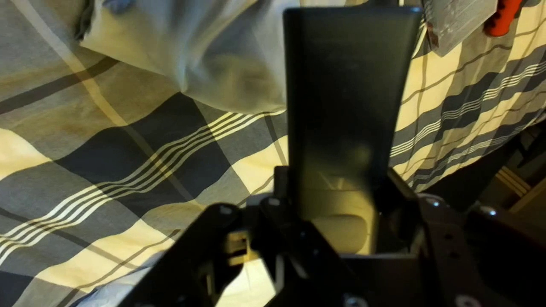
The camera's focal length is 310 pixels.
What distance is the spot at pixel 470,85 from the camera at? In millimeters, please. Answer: 662 mm.
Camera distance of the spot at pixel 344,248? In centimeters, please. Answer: 15 cm.
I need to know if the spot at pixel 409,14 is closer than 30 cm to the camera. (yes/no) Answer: Yes.
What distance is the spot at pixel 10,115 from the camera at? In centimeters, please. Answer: 26 cm.
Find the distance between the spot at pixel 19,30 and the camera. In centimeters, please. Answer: 22 cm.
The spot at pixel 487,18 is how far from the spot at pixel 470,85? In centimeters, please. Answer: 19 cm.
